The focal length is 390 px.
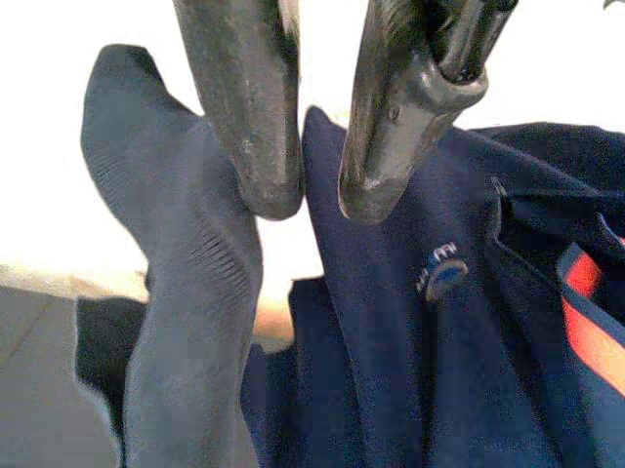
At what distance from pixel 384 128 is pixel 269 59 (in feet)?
0.074

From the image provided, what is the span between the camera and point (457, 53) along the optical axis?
5.5 centimetres

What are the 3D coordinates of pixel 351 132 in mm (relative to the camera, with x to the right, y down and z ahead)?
(7, -21, 78)

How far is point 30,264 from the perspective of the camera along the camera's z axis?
0.981 meters

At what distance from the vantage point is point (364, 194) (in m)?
0.085

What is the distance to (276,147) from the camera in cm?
6.8

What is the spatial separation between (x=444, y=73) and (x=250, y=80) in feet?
0.094

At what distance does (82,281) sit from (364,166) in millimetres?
1132

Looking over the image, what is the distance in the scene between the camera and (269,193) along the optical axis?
81 millimetres

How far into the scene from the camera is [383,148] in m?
0.070

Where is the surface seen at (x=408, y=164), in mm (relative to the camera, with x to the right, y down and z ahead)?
(17, -14, 72)

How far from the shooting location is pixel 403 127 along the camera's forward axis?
0.064m

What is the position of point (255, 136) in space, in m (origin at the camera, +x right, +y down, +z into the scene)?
(-0.010, -0.017, 0.065)

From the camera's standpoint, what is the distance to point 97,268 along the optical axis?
0.992m

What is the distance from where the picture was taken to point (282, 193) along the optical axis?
0.082 m

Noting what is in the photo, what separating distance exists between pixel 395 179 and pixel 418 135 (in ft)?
0.043
